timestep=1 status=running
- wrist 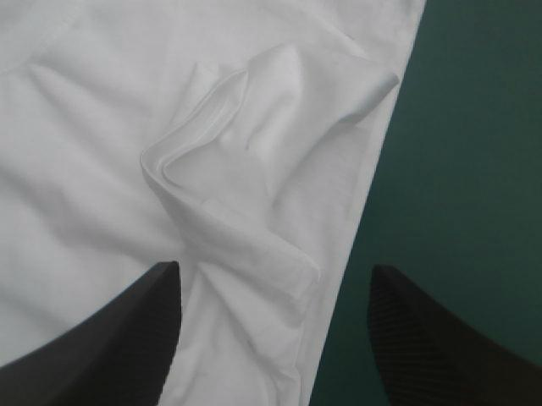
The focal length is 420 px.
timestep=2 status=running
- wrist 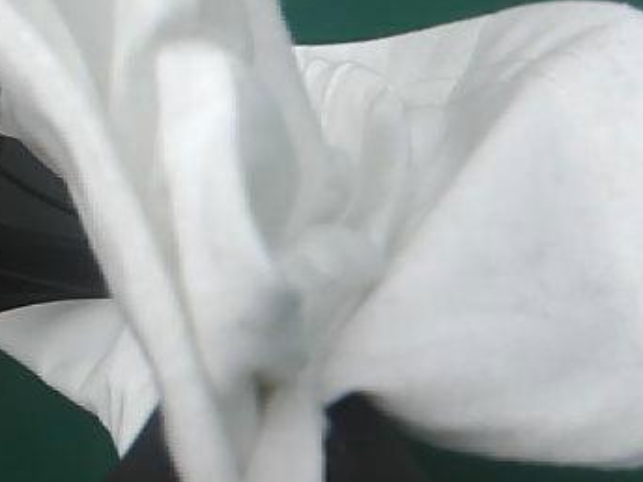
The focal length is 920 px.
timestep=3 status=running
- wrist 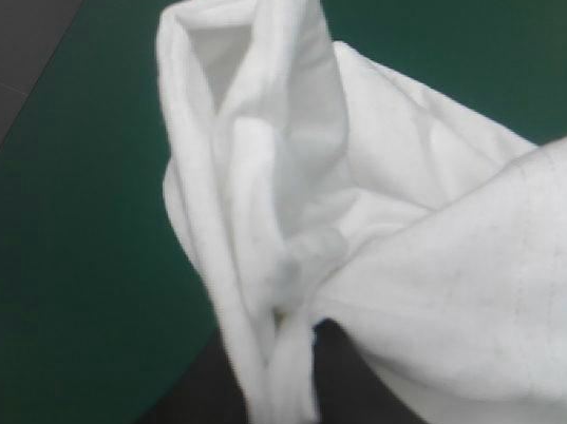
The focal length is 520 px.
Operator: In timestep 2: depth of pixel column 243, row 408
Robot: Around 0.094 m.
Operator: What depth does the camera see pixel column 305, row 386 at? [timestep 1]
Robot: About 0.256 m from the camera.
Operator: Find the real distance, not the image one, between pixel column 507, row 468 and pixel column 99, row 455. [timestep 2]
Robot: approx 0.167 m
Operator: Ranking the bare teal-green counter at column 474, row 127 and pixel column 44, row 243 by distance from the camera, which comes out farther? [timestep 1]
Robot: Pixel column 44, row 243, I'd say.
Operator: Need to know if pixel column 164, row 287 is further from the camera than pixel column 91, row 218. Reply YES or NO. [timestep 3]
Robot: NO.
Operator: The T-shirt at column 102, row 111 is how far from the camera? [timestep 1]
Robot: The depth is 0.248 m.
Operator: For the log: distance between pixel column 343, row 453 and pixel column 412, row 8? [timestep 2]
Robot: Straight line: 0.240 m.
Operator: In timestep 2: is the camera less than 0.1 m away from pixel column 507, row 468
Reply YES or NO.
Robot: NO.
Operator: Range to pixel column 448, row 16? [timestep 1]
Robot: Looks like 0.219 m.
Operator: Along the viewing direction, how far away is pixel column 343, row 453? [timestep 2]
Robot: 0.096 m or so.
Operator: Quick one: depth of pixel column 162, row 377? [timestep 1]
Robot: Approximately 0.107 m.
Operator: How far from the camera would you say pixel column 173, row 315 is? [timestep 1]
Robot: About 0.114 m.
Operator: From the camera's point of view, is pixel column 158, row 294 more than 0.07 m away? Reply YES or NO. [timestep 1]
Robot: YES.
